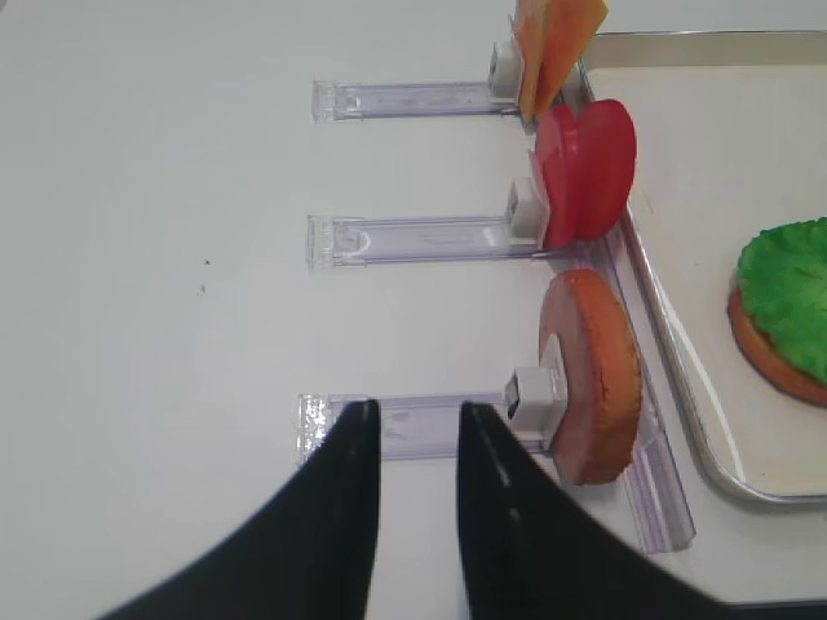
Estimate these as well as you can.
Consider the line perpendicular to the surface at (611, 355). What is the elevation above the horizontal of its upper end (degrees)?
74
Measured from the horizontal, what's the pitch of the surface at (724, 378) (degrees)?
1
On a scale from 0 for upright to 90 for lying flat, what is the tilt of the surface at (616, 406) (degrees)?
45
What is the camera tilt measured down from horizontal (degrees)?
57
